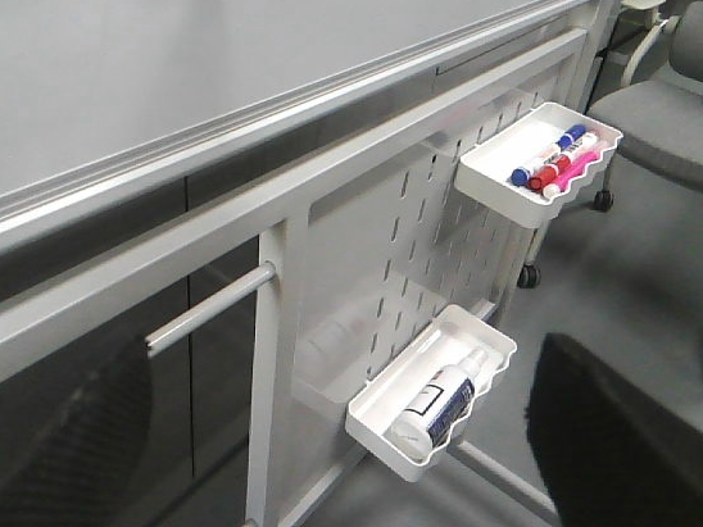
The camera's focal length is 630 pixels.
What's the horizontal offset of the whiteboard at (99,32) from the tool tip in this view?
left: 3.2 inches
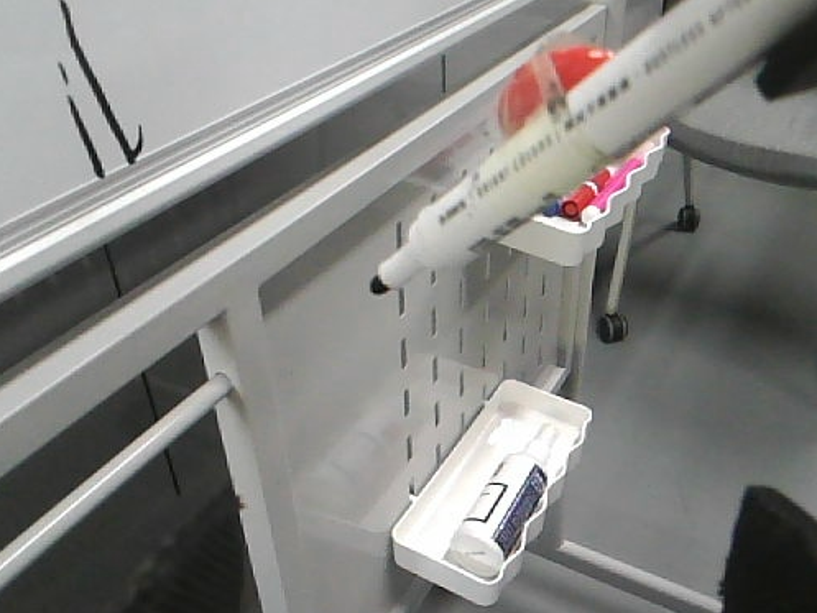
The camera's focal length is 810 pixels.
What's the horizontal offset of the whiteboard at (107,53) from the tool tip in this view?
left: 4.6 inches
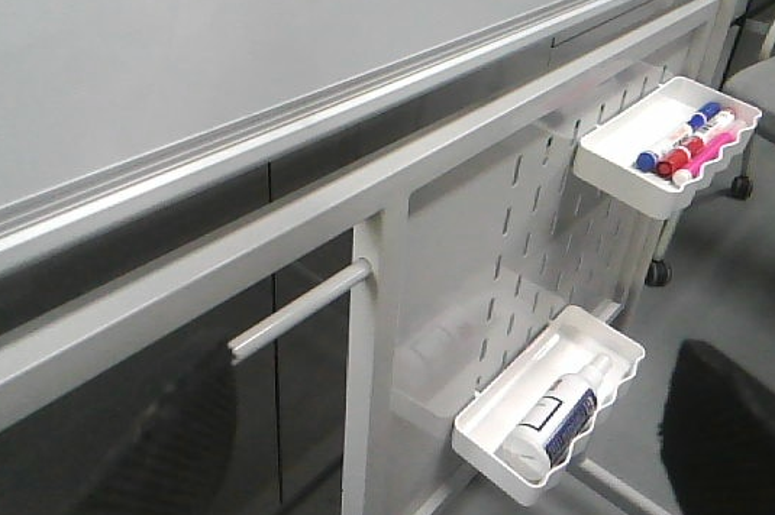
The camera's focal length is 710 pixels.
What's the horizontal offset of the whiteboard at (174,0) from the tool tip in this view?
left: 3.3 inches
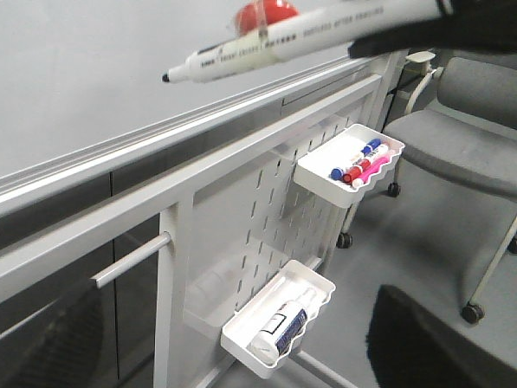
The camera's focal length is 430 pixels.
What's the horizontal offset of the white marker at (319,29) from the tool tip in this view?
right: 1.2 inches
